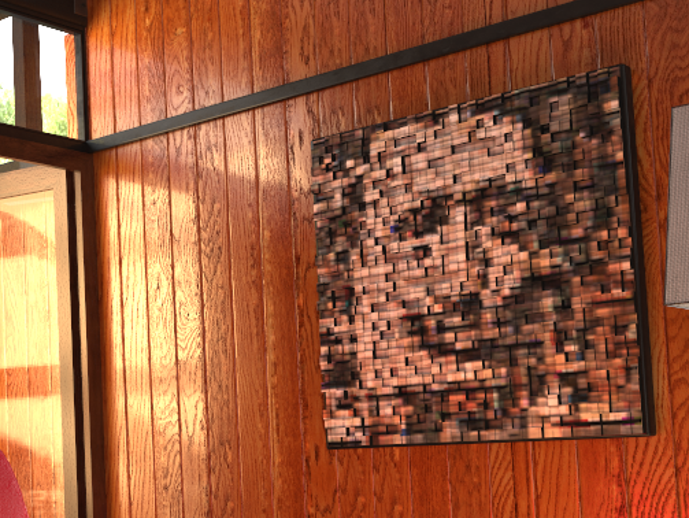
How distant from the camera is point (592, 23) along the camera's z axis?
3.07m

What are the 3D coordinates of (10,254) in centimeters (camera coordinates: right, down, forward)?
(-115, -2, 412)

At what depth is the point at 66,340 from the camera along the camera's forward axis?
13.0 ft

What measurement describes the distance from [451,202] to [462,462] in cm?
67

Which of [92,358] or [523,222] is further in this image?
[92,358]

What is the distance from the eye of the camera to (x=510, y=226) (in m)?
3.07

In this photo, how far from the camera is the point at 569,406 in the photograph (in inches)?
115

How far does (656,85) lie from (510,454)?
95cm

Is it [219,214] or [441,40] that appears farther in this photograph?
[219,214]

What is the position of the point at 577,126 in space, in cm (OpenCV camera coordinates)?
(55, -31, 300)

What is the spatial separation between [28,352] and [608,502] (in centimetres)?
206

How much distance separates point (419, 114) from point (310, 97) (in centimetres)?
43

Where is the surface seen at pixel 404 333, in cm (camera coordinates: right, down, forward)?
(16, 20, 320)

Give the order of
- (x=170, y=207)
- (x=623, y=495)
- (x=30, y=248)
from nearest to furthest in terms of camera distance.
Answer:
(x=623, y=495), (x=170, y=207), (x=30, y=248)

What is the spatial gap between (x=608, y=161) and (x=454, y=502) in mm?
943

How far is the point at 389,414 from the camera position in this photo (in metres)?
3.22

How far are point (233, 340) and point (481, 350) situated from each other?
0.88 m

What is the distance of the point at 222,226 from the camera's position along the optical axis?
3701 millimetres

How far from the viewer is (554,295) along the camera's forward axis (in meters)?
2.97

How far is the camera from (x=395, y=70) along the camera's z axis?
11.1 ft

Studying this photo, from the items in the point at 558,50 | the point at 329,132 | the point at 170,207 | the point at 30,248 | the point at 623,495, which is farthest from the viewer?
the point at 30,248

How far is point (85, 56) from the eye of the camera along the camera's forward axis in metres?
4.12

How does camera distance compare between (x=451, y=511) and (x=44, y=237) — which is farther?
(x=44, y=237)
